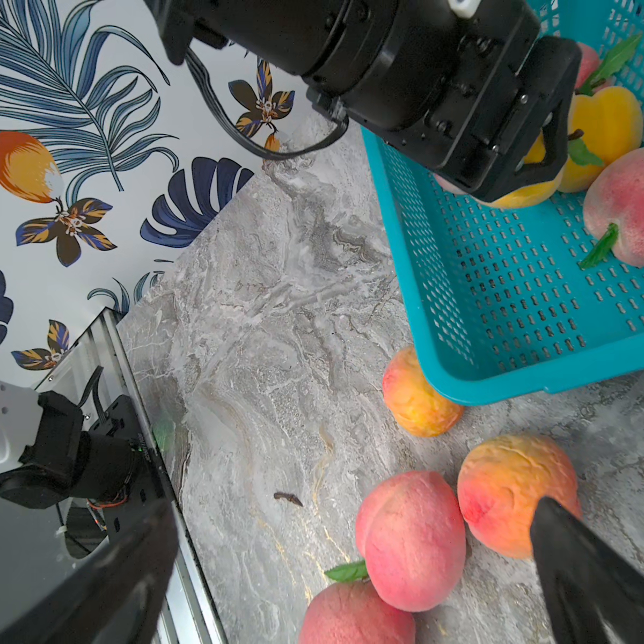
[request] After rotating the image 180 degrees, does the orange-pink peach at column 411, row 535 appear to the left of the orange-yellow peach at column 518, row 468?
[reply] no
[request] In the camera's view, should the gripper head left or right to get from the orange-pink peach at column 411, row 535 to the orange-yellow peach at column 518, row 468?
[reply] right
